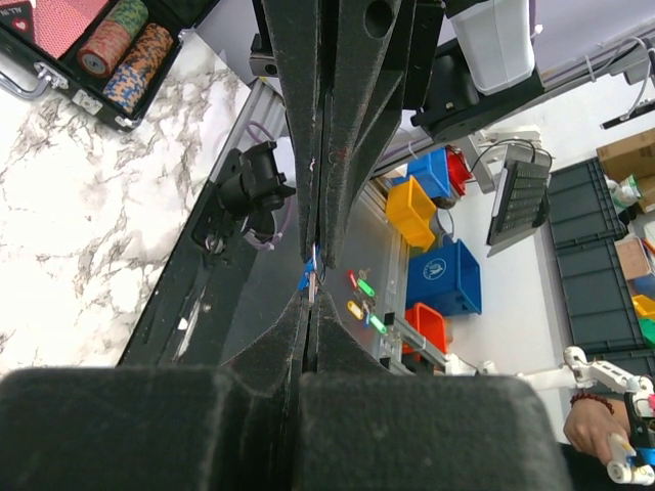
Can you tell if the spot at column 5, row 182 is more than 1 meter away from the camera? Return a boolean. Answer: False
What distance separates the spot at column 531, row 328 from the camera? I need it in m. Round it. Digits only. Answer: 2.19
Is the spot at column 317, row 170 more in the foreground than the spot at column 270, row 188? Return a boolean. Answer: True
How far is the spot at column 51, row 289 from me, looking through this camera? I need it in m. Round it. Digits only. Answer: 0.43
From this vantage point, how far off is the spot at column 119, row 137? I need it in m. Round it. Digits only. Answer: 0.53
